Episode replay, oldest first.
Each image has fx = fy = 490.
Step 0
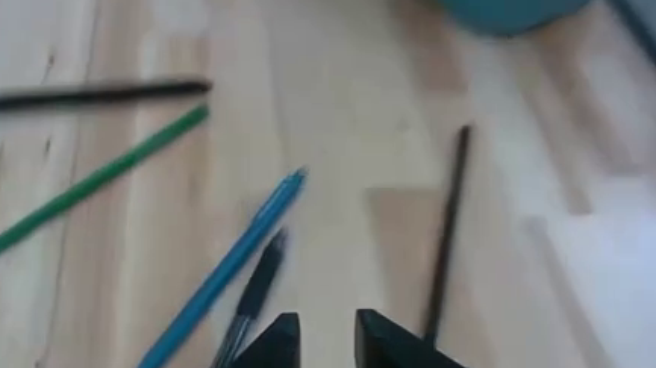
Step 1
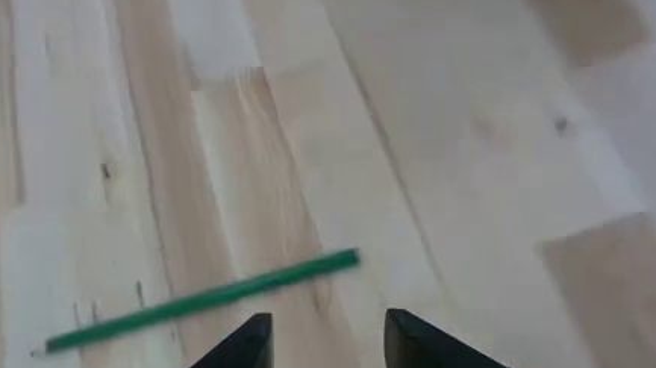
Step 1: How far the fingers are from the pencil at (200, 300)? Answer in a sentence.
The gap from the gripper tips to the pencil at (200, 300) is around 5.5 inches.

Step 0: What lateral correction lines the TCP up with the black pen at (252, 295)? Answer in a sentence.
The sideways correction needed to align the end effector with the black pen at (252, 295) is 0.9 inches to the left.

